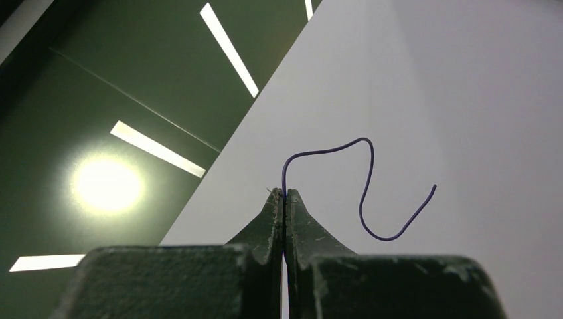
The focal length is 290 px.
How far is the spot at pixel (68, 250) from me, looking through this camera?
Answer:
1085 mm
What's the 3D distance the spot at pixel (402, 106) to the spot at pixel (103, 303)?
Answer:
657 mm
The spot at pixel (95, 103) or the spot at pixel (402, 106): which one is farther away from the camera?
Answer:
The spot at pixel (95, 103)
